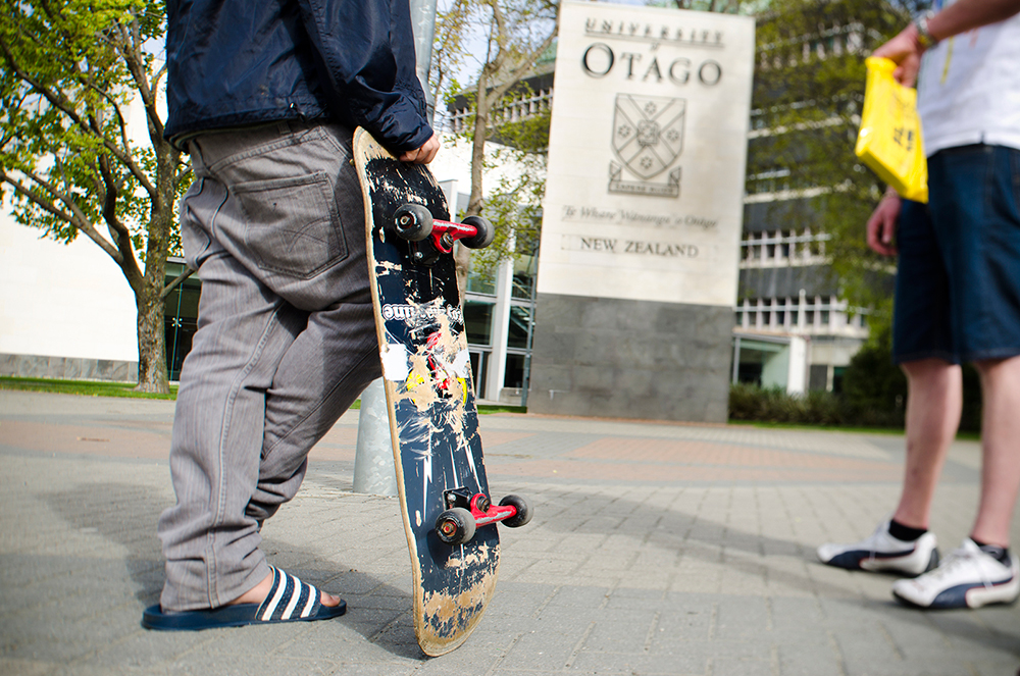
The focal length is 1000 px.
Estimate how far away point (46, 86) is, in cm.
137.9
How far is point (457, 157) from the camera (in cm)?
162.0
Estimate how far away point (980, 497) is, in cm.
81.5
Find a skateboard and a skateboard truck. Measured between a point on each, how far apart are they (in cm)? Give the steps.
Skateboard: at (431, 398), depth ≈ 145.9 cm
Skateboard truck: at (438, 232), depth ≈ 145.7 cm
Difference across the image ≈ 24.0 cm
Depth difference = 145.9 - 145.7 = 0.2 cm
Straight-line distance = √(difference across the image² + depth difference²) = √(24.0² + 0.2²) = 24.0 cm
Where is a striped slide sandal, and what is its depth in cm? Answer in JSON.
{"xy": [242, 615], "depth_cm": 157.5}
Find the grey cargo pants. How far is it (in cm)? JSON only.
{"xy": [260, 343], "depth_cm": 160.8}
